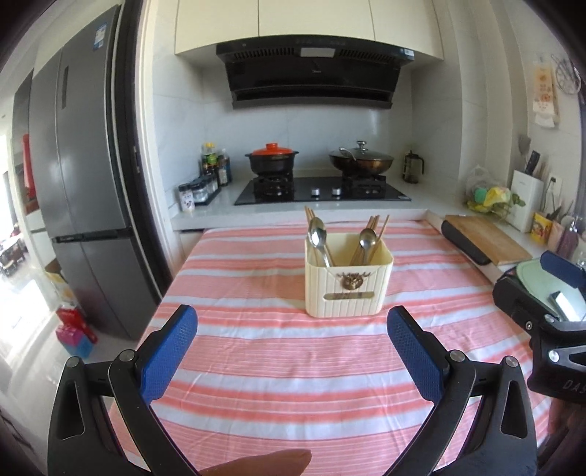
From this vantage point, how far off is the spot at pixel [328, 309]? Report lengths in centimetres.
Looks like 41.4 cm.

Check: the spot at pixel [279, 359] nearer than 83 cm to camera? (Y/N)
Y.

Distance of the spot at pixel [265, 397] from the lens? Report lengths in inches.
11.1 in, roughly.

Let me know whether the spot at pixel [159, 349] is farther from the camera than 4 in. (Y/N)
N.

